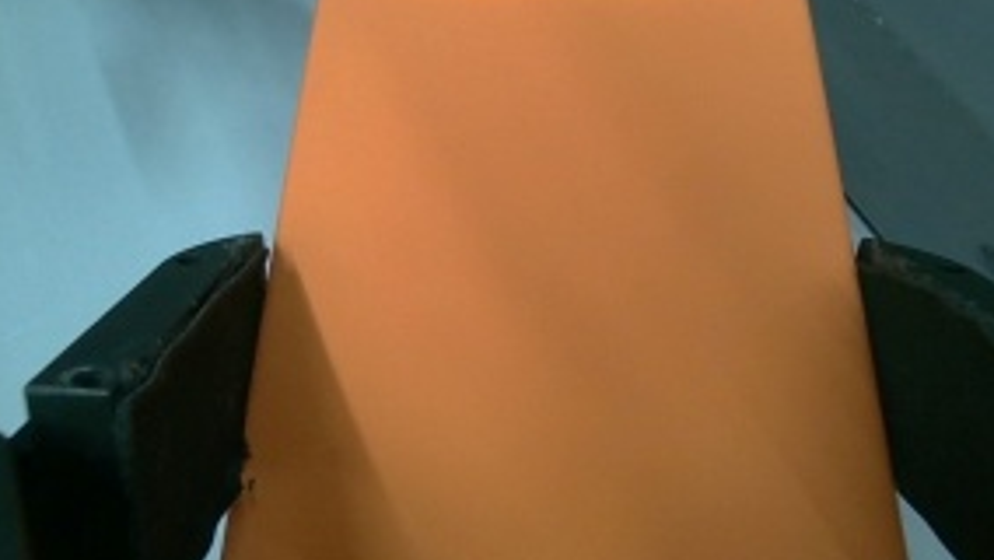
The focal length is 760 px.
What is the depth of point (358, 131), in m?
0.090
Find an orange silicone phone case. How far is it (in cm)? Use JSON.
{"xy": [565, 421], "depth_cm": 7.4}
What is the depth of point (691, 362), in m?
0.076
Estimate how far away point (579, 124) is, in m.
0.089
